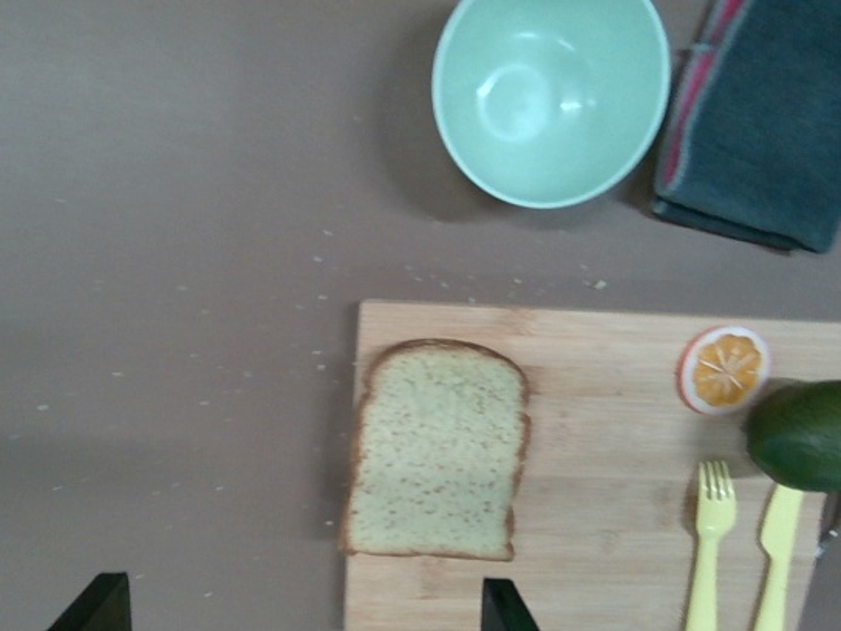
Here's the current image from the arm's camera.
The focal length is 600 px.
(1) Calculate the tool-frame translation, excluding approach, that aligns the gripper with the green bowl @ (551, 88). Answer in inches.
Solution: 4.9 inches right / 7.8 inches up
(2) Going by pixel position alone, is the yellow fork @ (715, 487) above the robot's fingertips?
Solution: Yes
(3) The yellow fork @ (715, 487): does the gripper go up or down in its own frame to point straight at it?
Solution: Down
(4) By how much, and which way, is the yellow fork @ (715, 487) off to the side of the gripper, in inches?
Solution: 9.9 inches right
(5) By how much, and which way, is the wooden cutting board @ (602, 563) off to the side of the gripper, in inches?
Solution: 7.4 inches right
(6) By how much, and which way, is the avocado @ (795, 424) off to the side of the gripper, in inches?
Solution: 10.6 inches right
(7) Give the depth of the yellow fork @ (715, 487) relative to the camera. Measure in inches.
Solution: Approximately 15.3 inches
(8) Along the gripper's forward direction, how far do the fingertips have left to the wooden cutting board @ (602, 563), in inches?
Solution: Approximately 9.2 inches
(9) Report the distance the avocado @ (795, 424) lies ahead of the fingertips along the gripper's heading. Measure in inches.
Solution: Approximately 7.0 inches
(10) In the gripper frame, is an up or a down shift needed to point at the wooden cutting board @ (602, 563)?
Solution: Down
